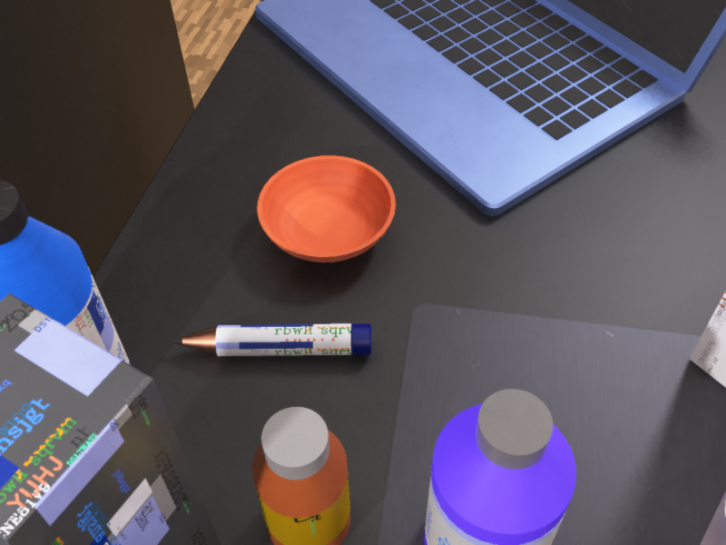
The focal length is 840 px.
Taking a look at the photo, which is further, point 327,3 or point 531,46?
point 327,3

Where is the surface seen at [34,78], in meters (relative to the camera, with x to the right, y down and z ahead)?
(-0.324, -0.191, 0.824)

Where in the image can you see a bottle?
(500,475)

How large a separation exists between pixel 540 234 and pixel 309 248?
0.16 m

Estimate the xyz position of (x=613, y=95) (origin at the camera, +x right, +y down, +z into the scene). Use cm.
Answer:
(19.2, -13.5, 64.1)

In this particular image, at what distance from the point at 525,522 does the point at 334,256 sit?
0.23 meters

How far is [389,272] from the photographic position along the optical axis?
0.55 metres

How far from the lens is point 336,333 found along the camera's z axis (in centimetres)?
50.1

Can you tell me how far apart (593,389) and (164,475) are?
0.27 meters

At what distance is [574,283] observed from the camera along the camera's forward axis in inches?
21.46

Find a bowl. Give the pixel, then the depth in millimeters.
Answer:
(326, 208), 585 millimeters

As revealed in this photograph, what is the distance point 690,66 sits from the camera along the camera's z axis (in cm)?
64.1

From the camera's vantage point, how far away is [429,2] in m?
0.72

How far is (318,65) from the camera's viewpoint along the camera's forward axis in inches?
26.65

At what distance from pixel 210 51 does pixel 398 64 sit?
4.474ft

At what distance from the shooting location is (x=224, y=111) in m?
0.66

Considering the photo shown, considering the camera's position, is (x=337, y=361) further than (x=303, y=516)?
Yes

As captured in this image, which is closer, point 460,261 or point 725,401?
point 725,401

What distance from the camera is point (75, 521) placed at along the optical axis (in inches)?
11.08

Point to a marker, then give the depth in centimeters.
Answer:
[282, 340], 50.0 centimeters
